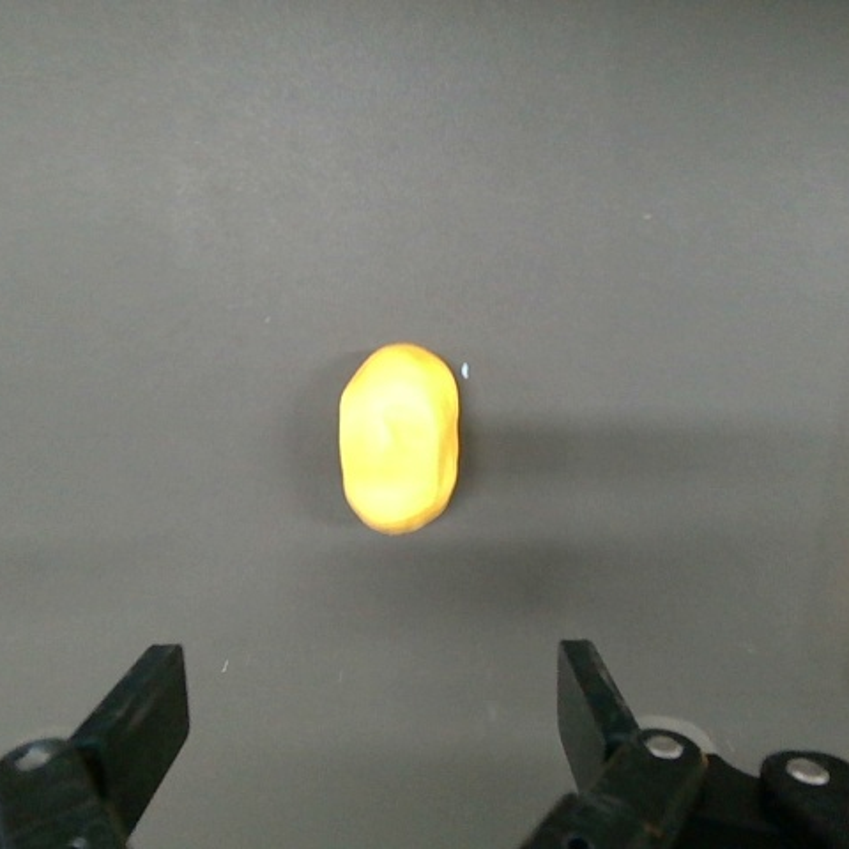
how far to the potato at (400, 437) from gripper tips in each direction 0.1 in to the right, 1.8 in up and 6.3 in forward
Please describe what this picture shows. The picture shows a rounded, oblong yellow object resting on a plain grey surface, with the two dark jaws of a gripper visible at the bottom of the frame.
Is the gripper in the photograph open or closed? The gripper is open, with its two jaws set apart.
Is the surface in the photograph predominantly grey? Yes, it is grey.
